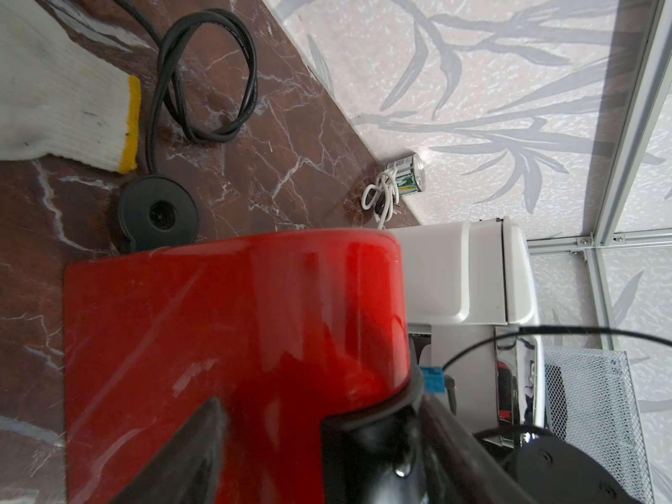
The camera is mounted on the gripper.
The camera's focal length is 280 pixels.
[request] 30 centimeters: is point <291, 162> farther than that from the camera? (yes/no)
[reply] Yes.
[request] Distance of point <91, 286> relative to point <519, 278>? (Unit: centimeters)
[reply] Around 30.4 centimeters, point to point.
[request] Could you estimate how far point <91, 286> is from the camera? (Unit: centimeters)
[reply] 15.0 centimeters, roughly.
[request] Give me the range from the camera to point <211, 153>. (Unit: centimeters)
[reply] That's 26.7 centimeters.
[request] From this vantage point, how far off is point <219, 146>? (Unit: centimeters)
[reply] Around 27.4 centimeters.
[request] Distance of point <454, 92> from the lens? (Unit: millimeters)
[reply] Point <454, 92> sits about 469 millimeters away.
